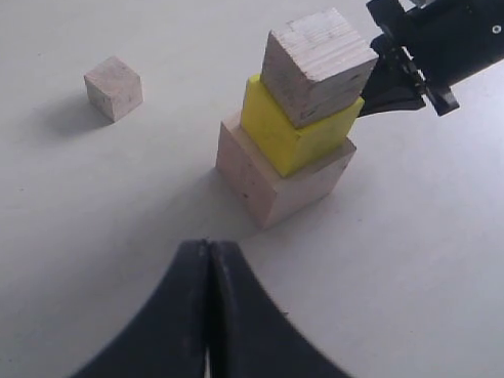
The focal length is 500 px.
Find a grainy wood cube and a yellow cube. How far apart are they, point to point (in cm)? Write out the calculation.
Grainy wood cube: pixel (113, 84), depth ≈ 47.6 cm
Yellow cube: pixel (290, 149), depth ≈ 35.9 cm
Difference across the image ≈ 16.0 cm
Depth difference = 47.6 − 35.9 = 11.7 cm
Straight-line distance = √(difference across the image² + depth difference²) = √(16.0² + 11.7²) = 19.8 cm
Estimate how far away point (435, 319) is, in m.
0.419
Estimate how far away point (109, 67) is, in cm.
48.7
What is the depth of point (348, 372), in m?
0.394
